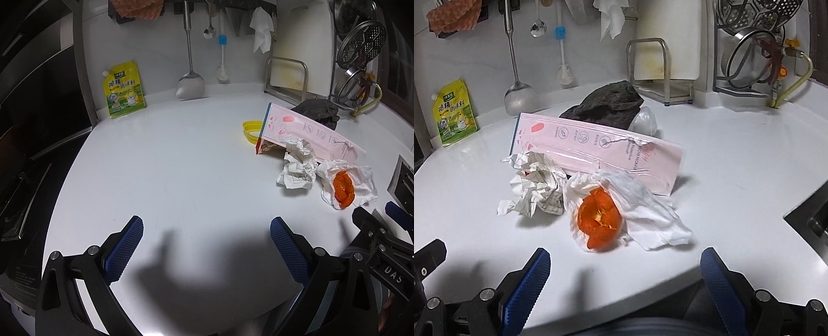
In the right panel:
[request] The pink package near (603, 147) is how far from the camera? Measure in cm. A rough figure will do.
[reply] Approximately 20 cm.
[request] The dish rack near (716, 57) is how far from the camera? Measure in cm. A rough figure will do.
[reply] Approximately 42 cm.
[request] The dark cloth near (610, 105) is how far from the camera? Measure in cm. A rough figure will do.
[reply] Approximately 21 cm.
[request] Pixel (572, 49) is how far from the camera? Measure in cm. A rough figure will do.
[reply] Approximately 54 cm.
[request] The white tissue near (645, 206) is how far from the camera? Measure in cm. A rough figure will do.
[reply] Approximately 14 cm.
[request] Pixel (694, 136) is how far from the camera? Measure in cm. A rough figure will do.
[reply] Approximately 34 cm.
